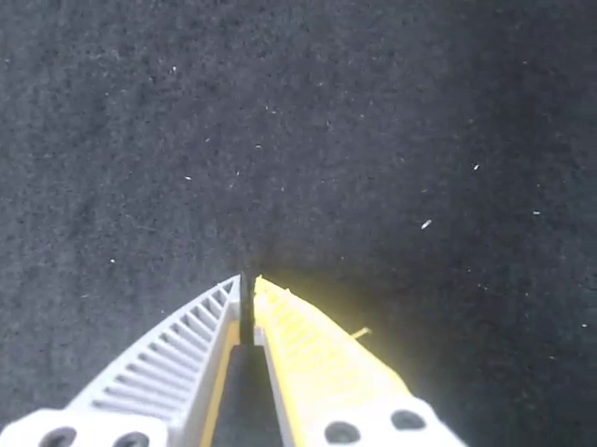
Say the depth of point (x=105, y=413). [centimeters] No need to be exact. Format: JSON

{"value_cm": 7}

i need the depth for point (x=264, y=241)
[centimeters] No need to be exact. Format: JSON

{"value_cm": 14}

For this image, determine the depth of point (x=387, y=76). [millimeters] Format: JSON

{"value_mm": 138}

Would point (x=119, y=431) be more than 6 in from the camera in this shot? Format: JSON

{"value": false}

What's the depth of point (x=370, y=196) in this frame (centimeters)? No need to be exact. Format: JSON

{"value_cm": 14}

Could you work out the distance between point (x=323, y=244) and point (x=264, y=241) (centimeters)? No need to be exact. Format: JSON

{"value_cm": 2}

